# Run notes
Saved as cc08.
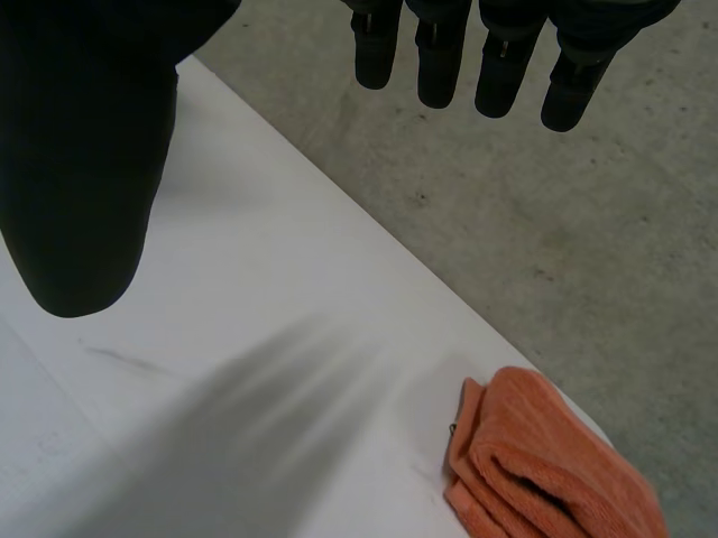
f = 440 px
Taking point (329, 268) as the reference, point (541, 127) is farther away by 4.7 inches.
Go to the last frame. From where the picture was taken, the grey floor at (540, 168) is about 23.7 inches away.
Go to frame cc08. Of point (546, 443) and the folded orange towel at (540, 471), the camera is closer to the folded orange towel at (540, 471).
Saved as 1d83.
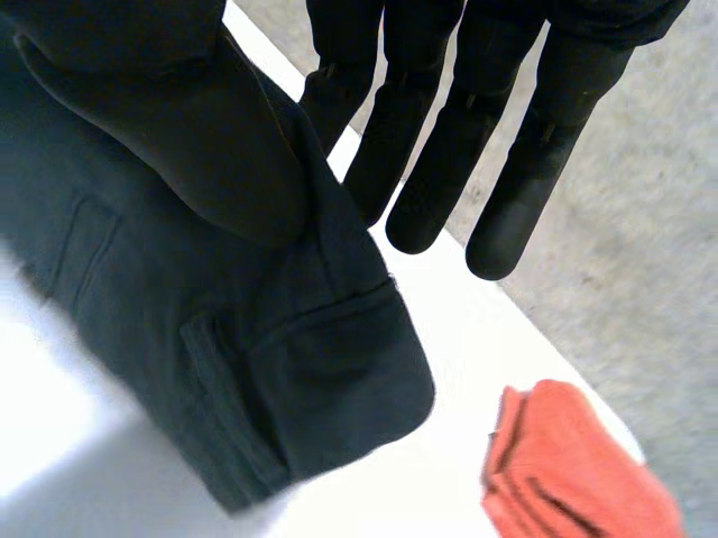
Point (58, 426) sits 8.2 inches from the camera.
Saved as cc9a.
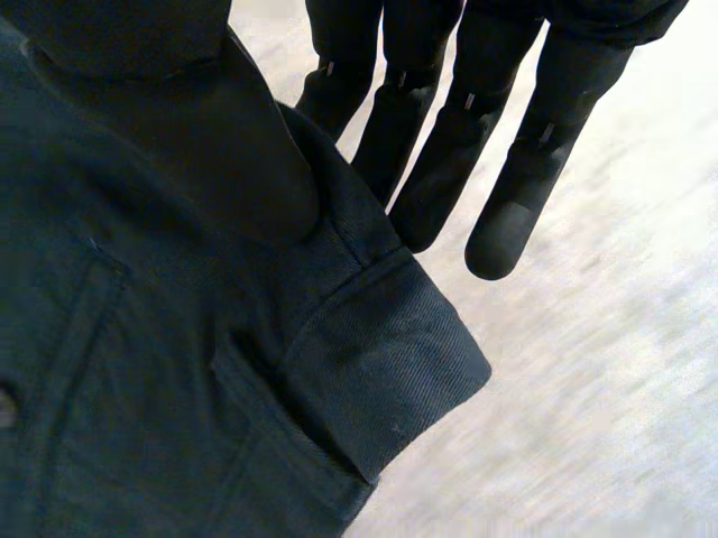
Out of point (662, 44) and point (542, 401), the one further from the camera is point (662, 44).
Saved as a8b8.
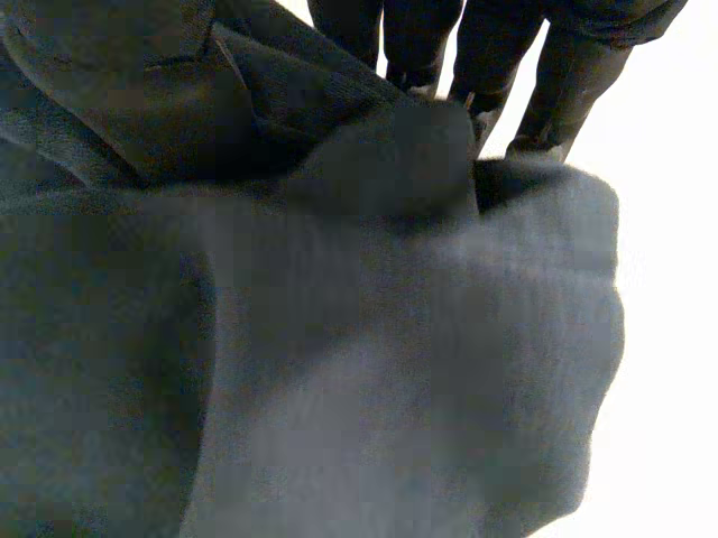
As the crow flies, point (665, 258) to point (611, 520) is 13.0 inches.
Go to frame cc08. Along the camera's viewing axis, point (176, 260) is 13.0 inches out.
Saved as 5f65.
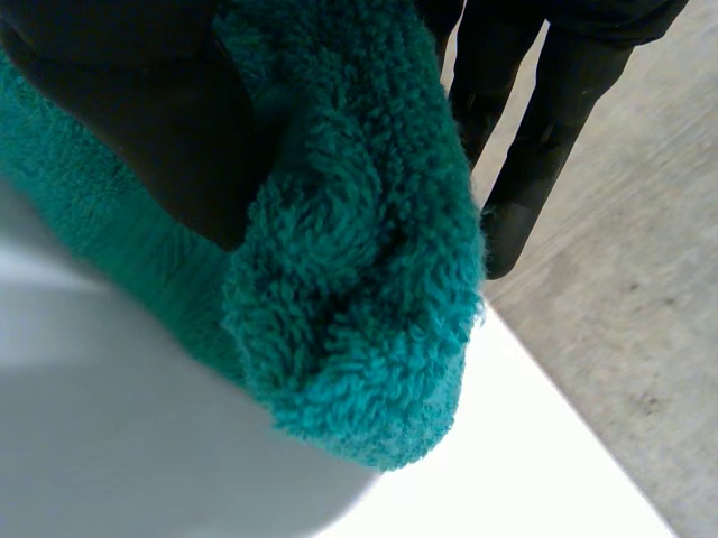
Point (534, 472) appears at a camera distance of 11.1 inches.
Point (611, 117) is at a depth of 22.6 inches.
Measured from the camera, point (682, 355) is 19.7 inches away.
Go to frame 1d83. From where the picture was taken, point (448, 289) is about 22.5 inches away.
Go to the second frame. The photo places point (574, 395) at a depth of 18.2 inches.
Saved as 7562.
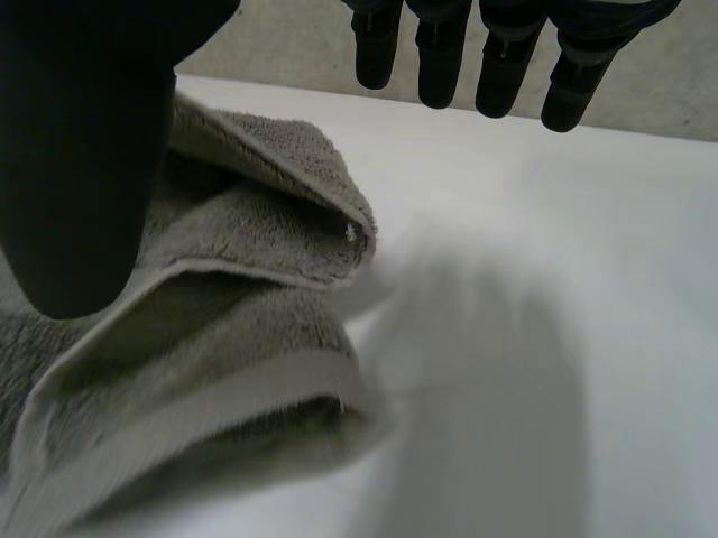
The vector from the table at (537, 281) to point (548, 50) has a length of 16.0 inches.
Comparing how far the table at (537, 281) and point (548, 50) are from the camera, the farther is point (548, 50).
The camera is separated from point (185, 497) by 5.3 inches.
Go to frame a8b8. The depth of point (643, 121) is 24.8 inches.
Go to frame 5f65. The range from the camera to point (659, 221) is 20.9 inches.
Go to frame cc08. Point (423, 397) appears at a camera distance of 15.5 inches.
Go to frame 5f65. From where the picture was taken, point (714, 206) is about 19.9 inches away.
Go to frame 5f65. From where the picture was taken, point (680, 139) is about 20.9 inches away.
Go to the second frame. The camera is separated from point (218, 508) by 9.0 inches.
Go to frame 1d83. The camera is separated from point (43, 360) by 8.8 inches.
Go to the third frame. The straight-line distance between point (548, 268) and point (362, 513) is 14.3 inches.
